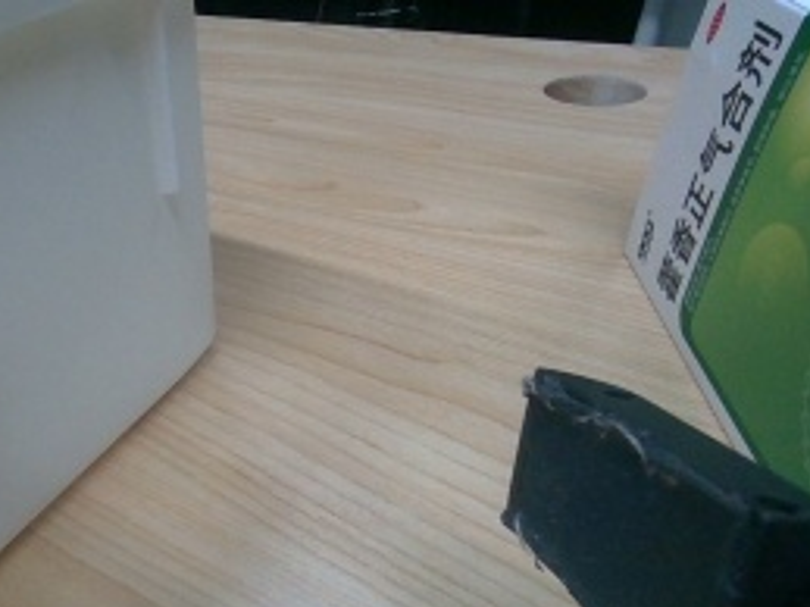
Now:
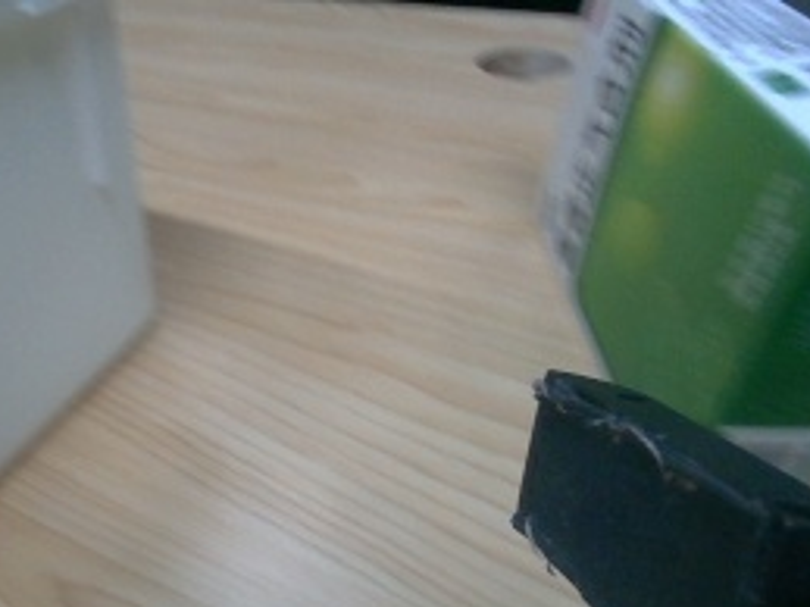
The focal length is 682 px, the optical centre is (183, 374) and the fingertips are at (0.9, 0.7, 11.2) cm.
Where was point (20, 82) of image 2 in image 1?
[92, 75]
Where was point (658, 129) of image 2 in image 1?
[805, 142]
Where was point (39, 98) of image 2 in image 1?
[108, 95]
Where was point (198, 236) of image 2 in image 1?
[258, 260]
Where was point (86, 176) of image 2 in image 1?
[154, 183]
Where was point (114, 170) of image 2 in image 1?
[184, 177]
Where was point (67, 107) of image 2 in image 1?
[139, 106]
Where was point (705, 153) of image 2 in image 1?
out of view
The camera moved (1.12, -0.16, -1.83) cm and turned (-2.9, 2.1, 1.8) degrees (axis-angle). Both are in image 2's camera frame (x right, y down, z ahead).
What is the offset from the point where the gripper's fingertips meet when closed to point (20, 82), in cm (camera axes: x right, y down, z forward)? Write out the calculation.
Same point in image 1: (92, 75)
Lens distortion: small
Corrected for the turn = (92, 75) rotated by (2.9, -2.1, -1.8) degrees = (54, 34)
Disparity in y = 34 - 82 = -48 px
Pixels from centre = 34 - 374 = -340 px
Depth = (focal length × move down - pixels from centre × move ahead) / disparity = (682 × (-0.16) - (-340) × (-1.83)) / (-48) = (-109.12 - 622.2) / (-48) = -731.32 / (-48) = 15.2 cm
Right of the camera = (x - centre x) × depth / focal length = (20 - 183) × 15.2 / 682 = -3.6 cm
Down from the camera = (y - centre y) × depth / focal length = (82 - 374) × 15.2 / 682 = -6.5 cm
From the fingertips = (right, down, depth) - fingertips = (-3.6, -6.5, 15.2) - (0.9, 0.7, 11.2) = (-4.5, -7.2, 4.0) cm
Would the fingertips close on that exact spot? no
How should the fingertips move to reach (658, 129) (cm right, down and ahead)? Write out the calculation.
Same point in image 1: (805, 142)
Lens distortion: small
Corrected for the turn = (805, 142) rotated by (2.9, -2.1, -1.8) degrees = (764, 92)
Disparity in x = 764 - 658 = 106 px
Pixels from centre = 764 - 183 = 581 px
Depth = (focal length × move right - pixels from centre × move ahead) / disparity = (682 × 1.12 - 581 × (-1.83)) / 106 = (763.84 - (-1063.23)) / 106 = 1827.07 / 106 = 17.2 cm
Right of the camera = (x - centre x) × depth / focal length = (658 - 183) × 17.2 / 682 = 12.0 cm
Down from the camera = (y - centre y) × depth / focal length = (129 - 374) × 17.2 / 682 = -6.2 cm
From the fingertips = (right, down, depth) - fingertips = (12.0, -6.2, 17.2) - (0.9, 0.7, 11.2) = (11.1, -6.9, 6.0) cm
Would the fingertips close on that exact spot? no
